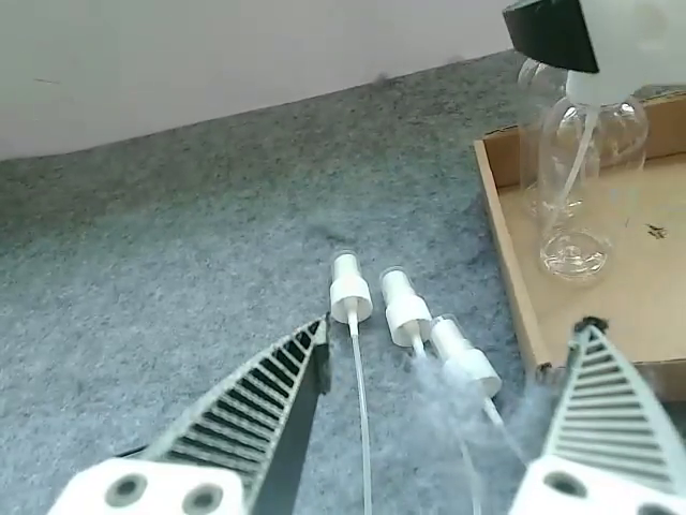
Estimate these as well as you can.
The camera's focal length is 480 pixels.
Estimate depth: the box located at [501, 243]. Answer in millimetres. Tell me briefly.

Its depth is about 227 mm.

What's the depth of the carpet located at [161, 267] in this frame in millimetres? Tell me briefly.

345 mm, roughly.

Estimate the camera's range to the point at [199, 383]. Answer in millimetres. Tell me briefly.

I'd estimate 270 mm.

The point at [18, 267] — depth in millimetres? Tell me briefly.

I'd estimate 392 mm.

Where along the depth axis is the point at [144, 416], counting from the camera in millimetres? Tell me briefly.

266 mm or so.

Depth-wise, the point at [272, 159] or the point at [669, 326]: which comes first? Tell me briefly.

The point at [669, 326], it seems.

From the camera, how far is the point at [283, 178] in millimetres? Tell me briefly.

Somewhere near 374 mm.

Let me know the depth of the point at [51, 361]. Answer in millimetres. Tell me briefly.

I'd say 313 mm.

